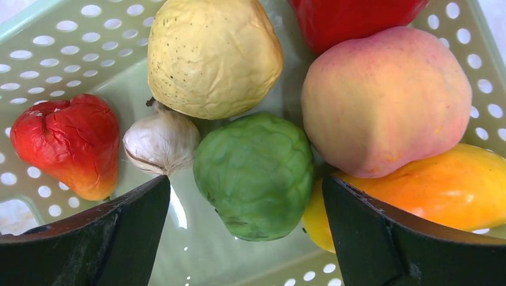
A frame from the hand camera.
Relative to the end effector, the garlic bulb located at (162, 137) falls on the left.
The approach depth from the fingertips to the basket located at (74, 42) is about 53 mm.
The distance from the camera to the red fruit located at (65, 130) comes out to 150 mm.
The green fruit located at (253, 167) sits 28 mm from the gripper's fingertips.
